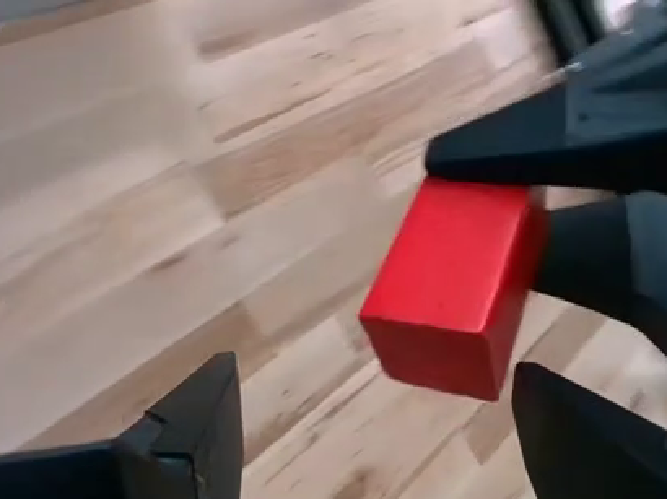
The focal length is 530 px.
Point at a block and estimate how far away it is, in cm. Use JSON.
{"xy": [451, 283], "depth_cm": 11.7}
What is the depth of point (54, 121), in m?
0.279
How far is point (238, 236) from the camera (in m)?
0.329
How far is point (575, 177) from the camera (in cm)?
12.5
